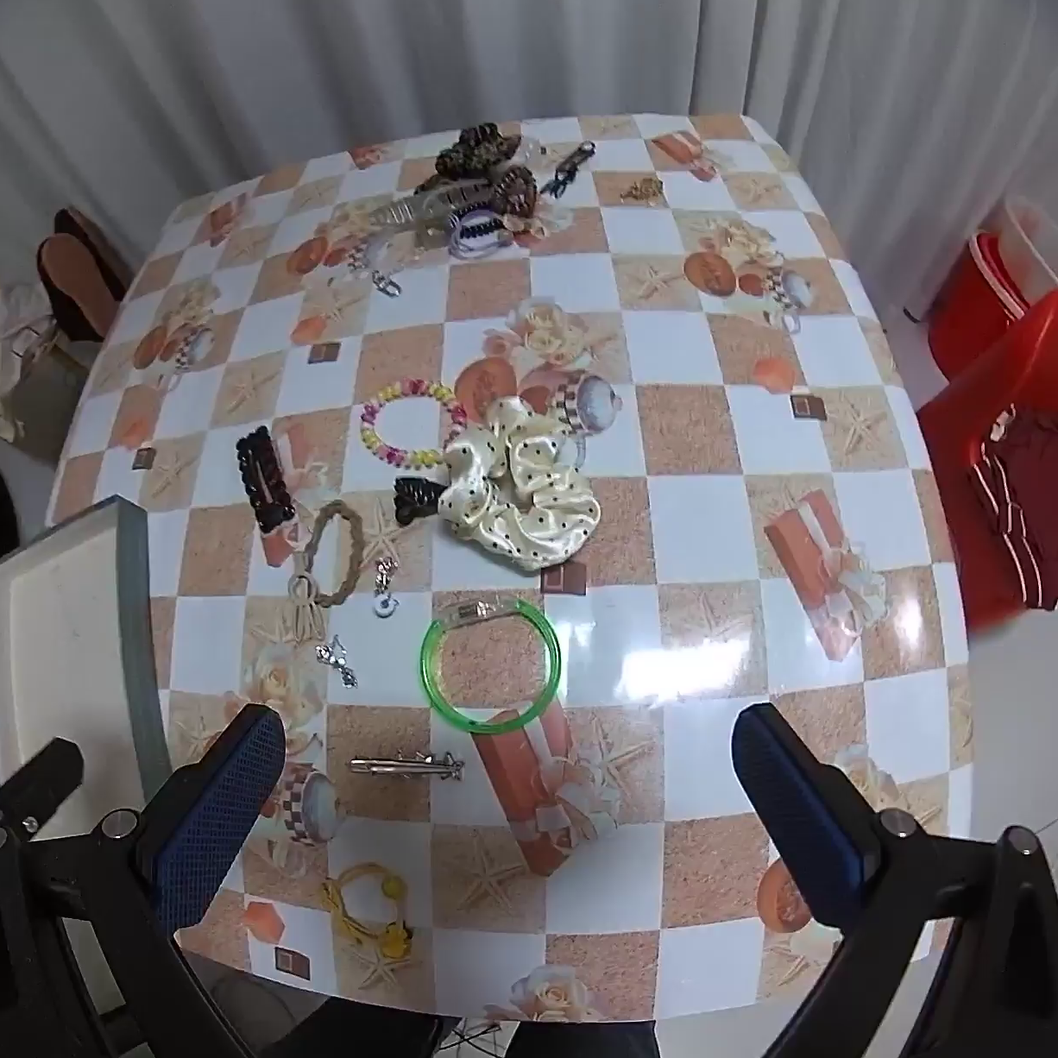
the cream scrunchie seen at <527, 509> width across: 9.0 centimeters.
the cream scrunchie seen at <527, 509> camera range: 29.5 centimeters.
